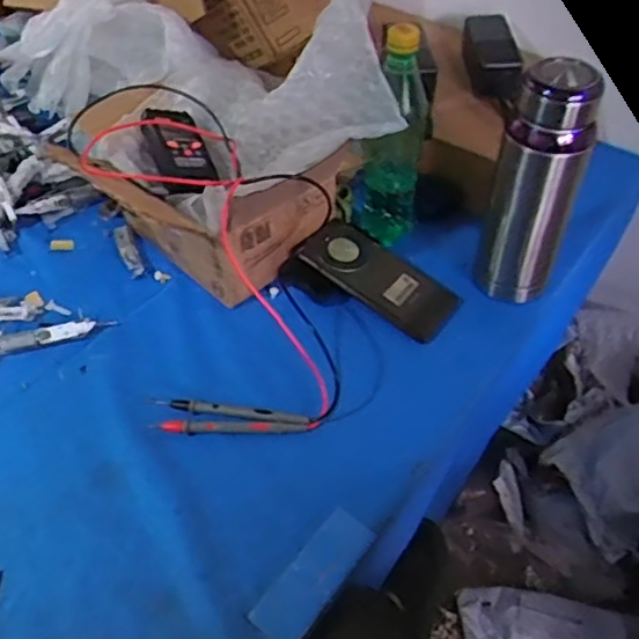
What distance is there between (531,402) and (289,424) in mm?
600

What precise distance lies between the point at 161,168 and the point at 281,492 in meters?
0.367

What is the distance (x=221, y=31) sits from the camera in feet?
2.753

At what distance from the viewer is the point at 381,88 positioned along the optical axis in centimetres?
60.7

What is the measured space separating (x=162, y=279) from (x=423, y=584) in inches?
25.74

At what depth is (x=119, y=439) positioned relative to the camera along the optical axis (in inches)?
23.44

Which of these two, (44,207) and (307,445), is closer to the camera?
(307,445)

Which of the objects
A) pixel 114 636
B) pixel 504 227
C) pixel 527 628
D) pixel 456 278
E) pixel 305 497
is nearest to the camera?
pixel 114 636

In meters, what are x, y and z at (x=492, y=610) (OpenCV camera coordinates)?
(0.277, 0.466, 1.082)

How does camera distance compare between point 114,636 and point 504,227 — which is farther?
point 504,227

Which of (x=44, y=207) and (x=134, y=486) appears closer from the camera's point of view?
(x=134, y=486)

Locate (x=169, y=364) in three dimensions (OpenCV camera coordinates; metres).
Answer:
(-0.145, 0.043, 0.654)

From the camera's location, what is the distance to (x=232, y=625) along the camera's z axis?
0.494 metres

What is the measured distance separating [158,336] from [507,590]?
0.765 meters

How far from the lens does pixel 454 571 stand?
3.594ft

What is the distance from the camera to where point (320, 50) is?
61.6cm

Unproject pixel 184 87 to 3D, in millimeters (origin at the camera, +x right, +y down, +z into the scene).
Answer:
(-153, -264, 768)

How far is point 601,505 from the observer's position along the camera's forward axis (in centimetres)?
110.0

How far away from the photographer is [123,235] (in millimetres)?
763

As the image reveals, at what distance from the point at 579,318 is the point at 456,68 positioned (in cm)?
44.5

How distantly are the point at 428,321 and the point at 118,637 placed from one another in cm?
40.4

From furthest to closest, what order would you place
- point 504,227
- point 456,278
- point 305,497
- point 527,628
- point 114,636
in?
1. point 527,628
2. point 456,278
3. point 504,227
4. point 305,497
5. point 114,636

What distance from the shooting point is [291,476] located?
0.572 m
